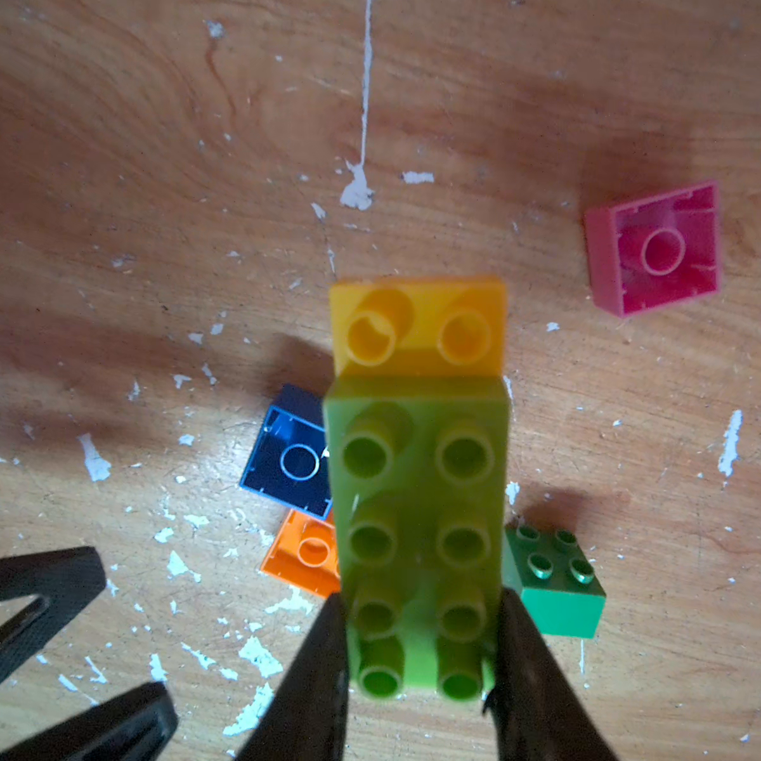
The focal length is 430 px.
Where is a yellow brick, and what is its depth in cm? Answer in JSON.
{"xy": [407, 326], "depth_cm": 7.3}
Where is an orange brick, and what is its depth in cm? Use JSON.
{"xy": [302, 559], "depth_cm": 16.9}
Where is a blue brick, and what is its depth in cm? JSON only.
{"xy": [289, 463], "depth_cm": 14.9}
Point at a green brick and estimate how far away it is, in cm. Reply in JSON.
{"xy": [564, 598], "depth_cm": 15.6}
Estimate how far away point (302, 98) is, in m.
0.135
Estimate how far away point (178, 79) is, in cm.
13.2
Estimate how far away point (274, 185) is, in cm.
14.1
